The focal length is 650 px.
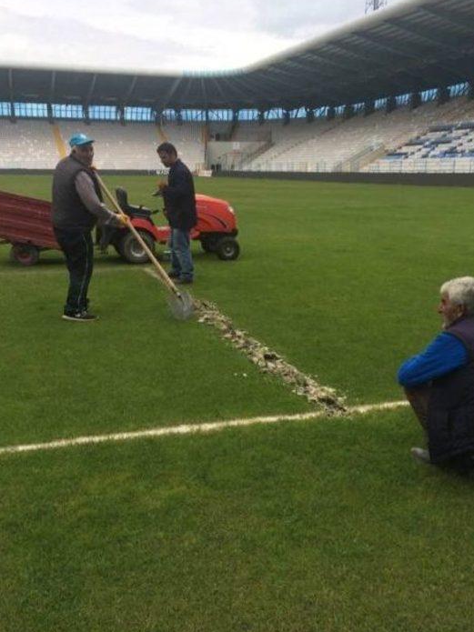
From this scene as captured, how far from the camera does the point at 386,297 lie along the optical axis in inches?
331

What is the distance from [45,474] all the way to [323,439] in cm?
172

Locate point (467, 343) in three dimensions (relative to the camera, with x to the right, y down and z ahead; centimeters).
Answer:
(121, 14, 345)

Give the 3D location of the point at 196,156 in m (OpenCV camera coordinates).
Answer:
(-4.75, -18.89, 77.84)

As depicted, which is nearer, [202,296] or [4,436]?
[4,436]

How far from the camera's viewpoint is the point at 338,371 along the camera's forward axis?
5531mm

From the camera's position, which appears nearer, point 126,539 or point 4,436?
point 126,539

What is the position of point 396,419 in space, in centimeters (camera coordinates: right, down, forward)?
(110, 72, 453)

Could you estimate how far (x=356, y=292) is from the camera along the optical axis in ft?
28.9

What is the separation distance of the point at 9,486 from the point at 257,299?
17.1 ft

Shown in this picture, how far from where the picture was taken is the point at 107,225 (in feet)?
34.2

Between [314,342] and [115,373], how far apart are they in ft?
6.60

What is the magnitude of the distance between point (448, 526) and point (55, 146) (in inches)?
2927

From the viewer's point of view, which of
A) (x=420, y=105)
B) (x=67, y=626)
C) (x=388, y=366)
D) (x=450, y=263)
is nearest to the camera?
(x=67, y=626)

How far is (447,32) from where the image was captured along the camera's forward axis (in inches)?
1750

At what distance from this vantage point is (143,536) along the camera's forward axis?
3129 millimetres

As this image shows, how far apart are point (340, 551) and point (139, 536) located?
0.95 metres

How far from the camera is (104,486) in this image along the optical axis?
3582 millimetres

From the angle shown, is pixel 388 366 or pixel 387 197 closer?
pixel 388 366

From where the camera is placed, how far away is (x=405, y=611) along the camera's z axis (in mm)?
2648

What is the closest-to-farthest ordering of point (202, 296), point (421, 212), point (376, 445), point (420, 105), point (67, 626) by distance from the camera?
1. point (67, 626)
2. point (376, 445)
3. point (202, 296)
4. point (421, 212)
5. point (420, 105)

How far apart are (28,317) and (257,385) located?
3.42 m

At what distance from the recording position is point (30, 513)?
3.30 meters
